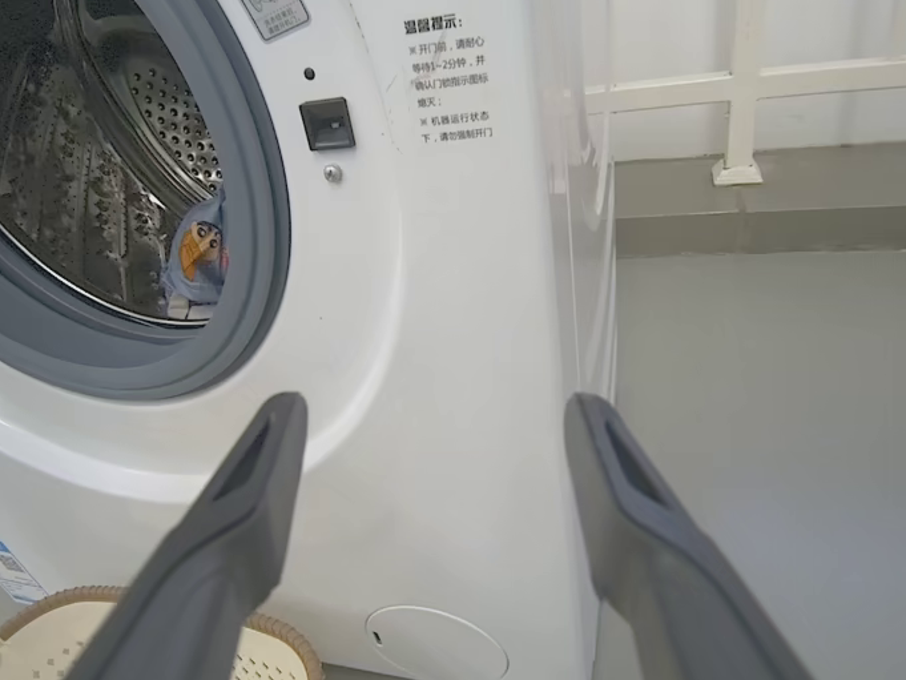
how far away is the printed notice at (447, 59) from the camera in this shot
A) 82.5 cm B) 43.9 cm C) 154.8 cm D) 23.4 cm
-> D) 23.4 cm
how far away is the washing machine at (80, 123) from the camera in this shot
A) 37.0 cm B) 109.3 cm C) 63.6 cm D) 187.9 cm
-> C) 63.6 cm
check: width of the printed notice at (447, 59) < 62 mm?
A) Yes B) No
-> A) Yes
